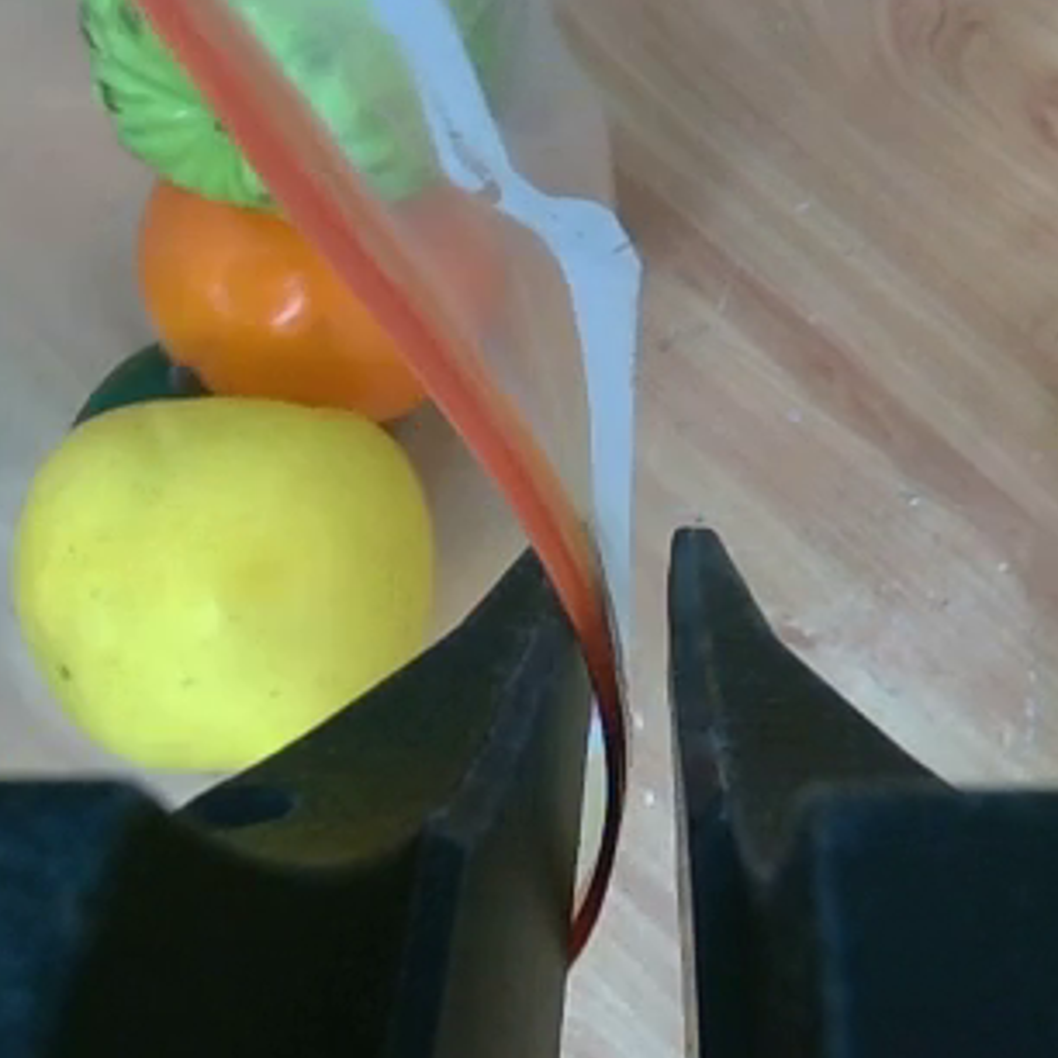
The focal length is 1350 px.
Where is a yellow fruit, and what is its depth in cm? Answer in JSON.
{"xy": [226, 558], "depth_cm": 23.9}
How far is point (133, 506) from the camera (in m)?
0.24
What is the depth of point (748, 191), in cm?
36.4
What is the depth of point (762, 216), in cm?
36.4
